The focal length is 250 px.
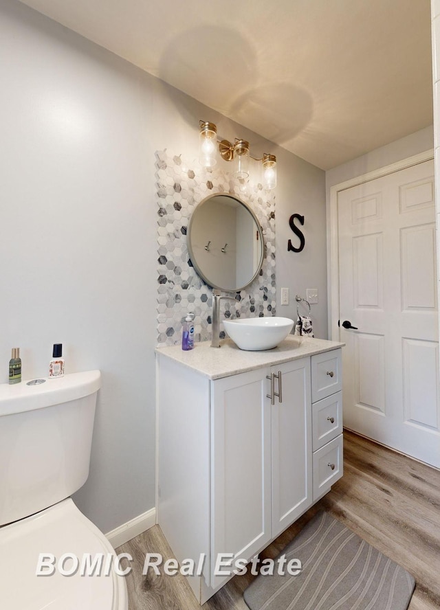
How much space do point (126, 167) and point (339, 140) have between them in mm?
1567

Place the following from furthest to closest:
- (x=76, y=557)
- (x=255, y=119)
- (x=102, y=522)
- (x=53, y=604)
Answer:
(x=255, y=119) > (x=102, y=522) > (x=76, y=557) > (x=53, y=604)

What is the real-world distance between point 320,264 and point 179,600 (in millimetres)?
2200

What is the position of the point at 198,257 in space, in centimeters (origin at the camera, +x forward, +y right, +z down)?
(138, -12, -27)

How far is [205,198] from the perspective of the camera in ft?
4.60

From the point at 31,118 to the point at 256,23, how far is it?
1000 millimetres

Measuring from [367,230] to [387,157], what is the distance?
54cm

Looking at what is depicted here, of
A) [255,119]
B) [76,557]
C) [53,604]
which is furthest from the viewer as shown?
[255,119]

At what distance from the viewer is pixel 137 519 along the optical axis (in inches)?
47.5

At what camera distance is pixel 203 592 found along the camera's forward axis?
944mm

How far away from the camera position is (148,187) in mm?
1233

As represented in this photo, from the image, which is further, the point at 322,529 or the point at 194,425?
the point at 322,529

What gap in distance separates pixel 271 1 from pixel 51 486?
198 cm

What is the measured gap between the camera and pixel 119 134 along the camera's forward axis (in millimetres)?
1154

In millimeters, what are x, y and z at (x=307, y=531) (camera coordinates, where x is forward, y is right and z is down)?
(1221, 437, 1128)

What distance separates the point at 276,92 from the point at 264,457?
1.85 metres

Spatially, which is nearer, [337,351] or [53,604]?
[53,604]

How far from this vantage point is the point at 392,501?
1392mm

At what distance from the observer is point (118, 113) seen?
3.78ft

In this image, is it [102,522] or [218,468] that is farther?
[102,522]

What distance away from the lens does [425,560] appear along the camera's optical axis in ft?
3.53

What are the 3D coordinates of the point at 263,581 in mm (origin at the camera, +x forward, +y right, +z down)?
(1011, 180, 1141)

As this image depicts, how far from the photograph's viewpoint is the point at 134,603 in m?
0.93
